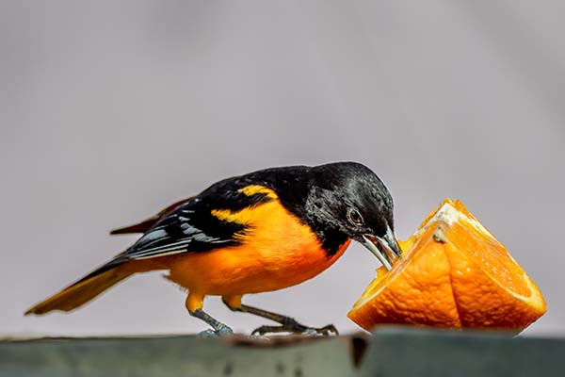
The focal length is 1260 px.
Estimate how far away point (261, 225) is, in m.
0.701
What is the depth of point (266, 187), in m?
0.728
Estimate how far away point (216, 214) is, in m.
0.728
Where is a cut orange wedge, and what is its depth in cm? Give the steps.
Position in the image: (451, 280)
Edges: (370, 284), (528, 278)
Size in the image = √((528 − 370)² + (284 − 278)²) = 158 px
True size ≈ 6.6 cm
Depth = focal length × true size ÷ size in the image = 1260 × 6.6 ÷ 158 = 52.6 cm
